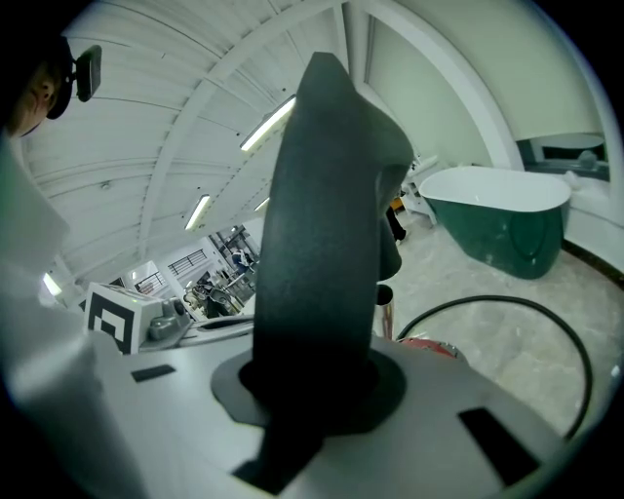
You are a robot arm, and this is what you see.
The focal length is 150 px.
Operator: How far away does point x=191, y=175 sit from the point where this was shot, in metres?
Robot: Around 2.01 metres.
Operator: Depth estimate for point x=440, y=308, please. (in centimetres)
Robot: Somewhere near 78 centimetres.
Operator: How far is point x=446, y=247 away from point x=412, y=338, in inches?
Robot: roughly 52 inches
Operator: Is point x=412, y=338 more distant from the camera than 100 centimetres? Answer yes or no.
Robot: no
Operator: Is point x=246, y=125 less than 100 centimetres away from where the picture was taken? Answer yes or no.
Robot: no
